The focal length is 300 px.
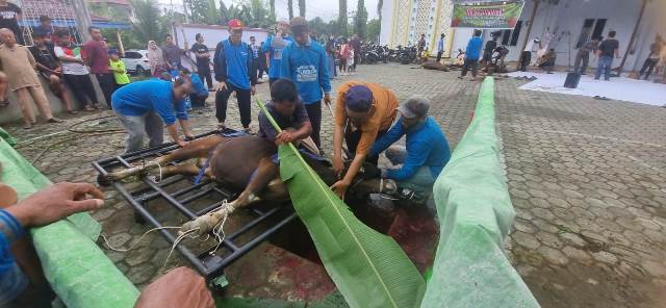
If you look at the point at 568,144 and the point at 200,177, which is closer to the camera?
the point at 200,177

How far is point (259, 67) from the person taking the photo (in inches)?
471

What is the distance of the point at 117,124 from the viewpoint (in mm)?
6418

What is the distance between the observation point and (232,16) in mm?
27984

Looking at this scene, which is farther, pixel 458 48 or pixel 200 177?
pixel 458 48

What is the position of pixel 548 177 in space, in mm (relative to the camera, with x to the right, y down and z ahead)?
(3107, 337, 4367)

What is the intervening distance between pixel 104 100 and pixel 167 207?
659 centimetres

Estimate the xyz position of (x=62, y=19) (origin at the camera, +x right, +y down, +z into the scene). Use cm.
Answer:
(-695, -347, 781)

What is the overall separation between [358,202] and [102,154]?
415cm

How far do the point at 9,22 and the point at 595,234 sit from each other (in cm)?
1109

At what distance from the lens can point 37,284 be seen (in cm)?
152

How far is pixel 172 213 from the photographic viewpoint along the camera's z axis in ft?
10.5

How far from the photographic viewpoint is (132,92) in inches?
156

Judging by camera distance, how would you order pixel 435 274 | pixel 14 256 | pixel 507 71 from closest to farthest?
pixel 435 274 → pixel 14 256 → pixel 507 71

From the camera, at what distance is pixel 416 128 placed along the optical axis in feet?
10.4

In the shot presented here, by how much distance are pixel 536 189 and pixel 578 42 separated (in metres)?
18.1

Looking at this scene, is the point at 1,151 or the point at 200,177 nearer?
the point at 1,151

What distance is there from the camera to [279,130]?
2881 millimetres

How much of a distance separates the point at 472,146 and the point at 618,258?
2.18 meters

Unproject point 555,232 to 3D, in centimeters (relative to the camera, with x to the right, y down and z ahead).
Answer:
(227, 80, 311)

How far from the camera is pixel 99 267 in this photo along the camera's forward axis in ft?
3.75

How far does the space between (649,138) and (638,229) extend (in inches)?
182

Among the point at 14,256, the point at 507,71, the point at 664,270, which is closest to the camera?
the point at 14,256
